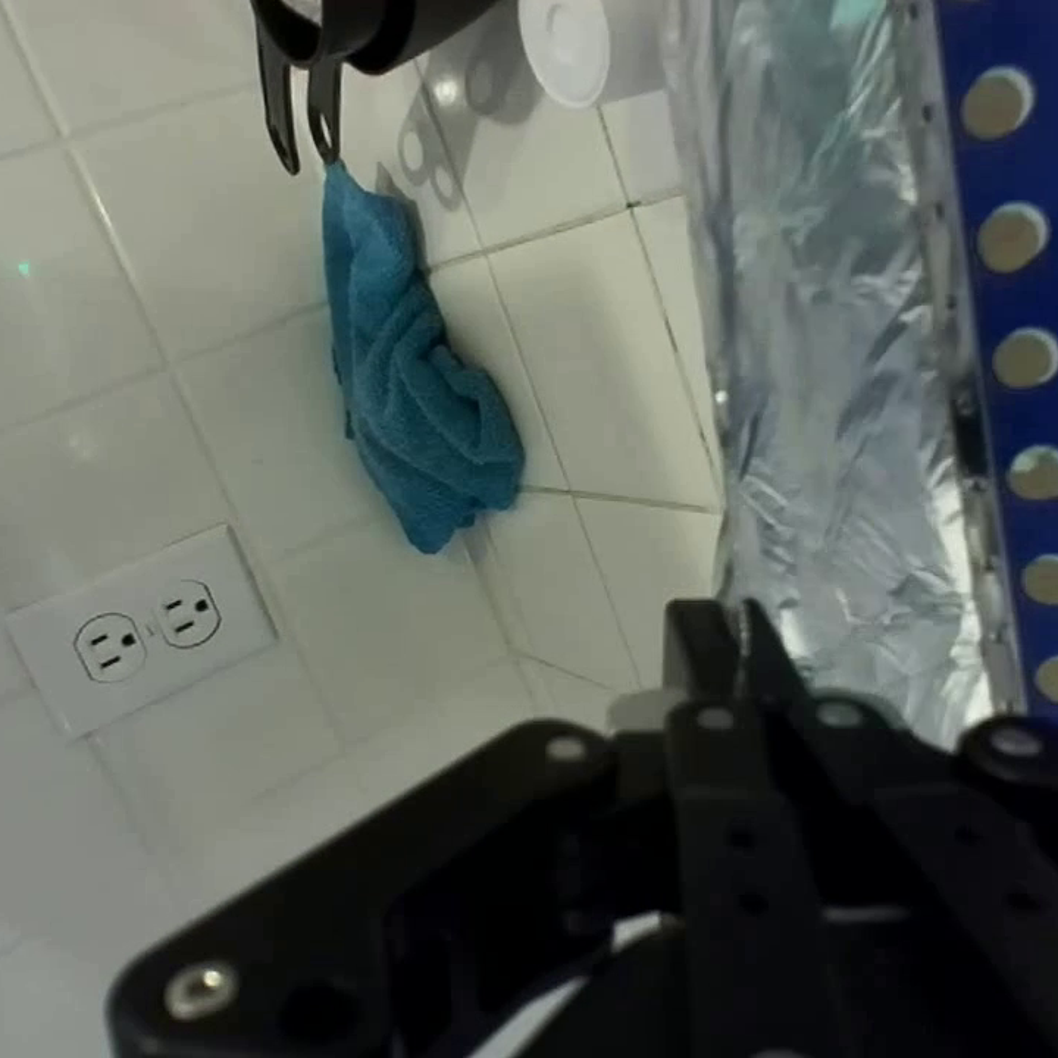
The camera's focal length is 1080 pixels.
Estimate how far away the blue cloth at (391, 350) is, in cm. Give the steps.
Actual size ≈ 16.8 cm
Edges: (323, 216), (475, 516)
Size in pixels = √((475 - 323)² + (516 - 216)²) = 336 px
Distance = focal length · actual size / size in pixels = 1080 · 16.8 / 336 = 54.0 cm
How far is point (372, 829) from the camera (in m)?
0.11
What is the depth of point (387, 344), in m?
0.53
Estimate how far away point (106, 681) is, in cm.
54.5
